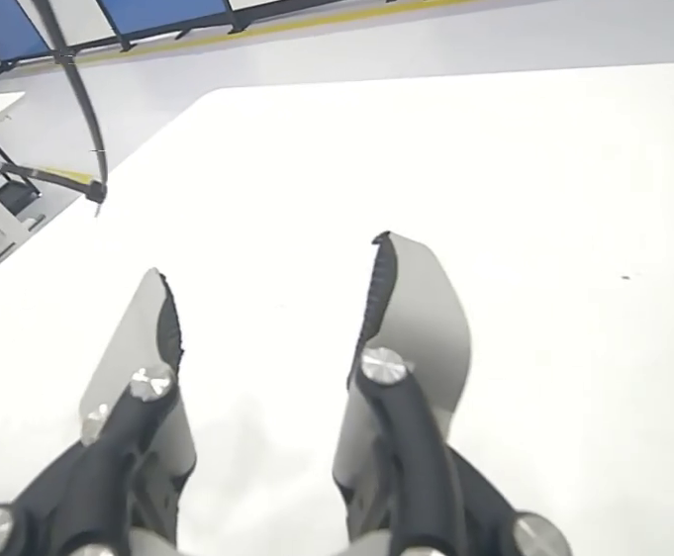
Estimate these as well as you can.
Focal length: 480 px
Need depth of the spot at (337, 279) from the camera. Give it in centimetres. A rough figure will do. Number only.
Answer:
32
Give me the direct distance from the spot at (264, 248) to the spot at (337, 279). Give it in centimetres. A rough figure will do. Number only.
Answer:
8
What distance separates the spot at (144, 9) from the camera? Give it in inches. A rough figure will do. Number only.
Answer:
123
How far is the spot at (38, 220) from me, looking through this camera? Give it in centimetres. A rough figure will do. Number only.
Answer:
193
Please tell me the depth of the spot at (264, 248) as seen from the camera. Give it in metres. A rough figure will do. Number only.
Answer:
0.36
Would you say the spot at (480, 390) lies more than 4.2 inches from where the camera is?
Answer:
Yes
